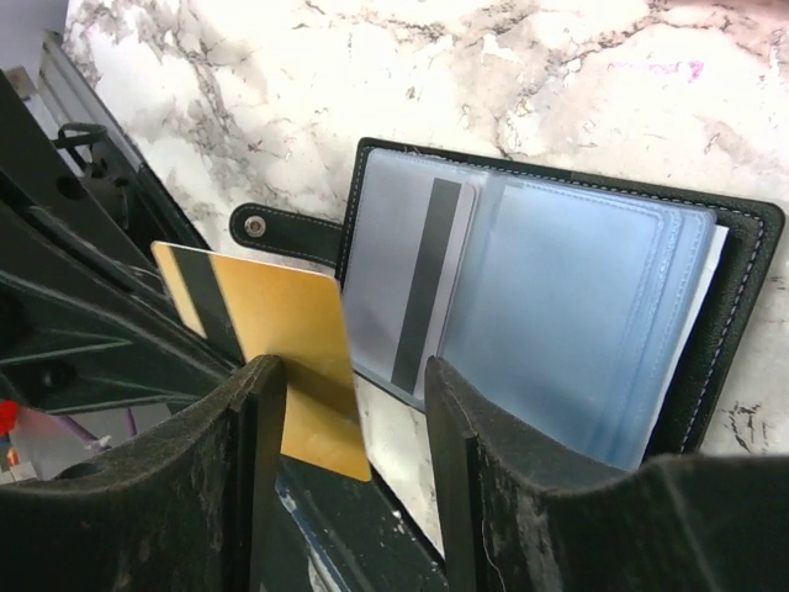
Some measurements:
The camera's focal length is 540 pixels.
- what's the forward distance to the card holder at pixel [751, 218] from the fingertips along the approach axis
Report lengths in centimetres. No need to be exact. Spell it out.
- Two centimetres
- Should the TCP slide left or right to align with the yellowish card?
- Left
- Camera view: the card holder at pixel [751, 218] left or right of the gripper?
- Right
